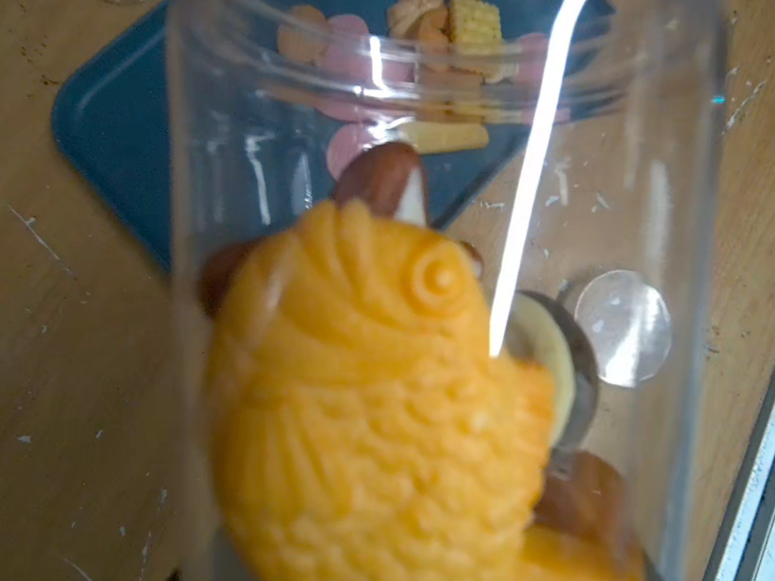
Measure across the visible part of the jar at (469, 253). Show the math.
True size ≈ 31.7 cm
Edges: (172, 253), (708, 253)
Size in pixels = 708 - 172 = 536 px
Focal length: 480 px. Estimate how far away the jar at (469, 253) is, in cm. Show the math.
Distance from the camera = focal length × true size / size in pixels = 480 × 31.7 / 536 = 28.4 cm
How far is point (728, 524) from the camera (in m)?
0.259
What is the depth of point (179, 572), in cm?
7.4
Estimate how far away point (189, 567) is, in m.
0.074
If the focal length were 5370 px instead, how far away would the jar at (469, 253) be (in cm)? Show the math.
Distance from the camera = focal length × true size / size in pixels = 5370 × 31.7 / 536 = 317.6 cm
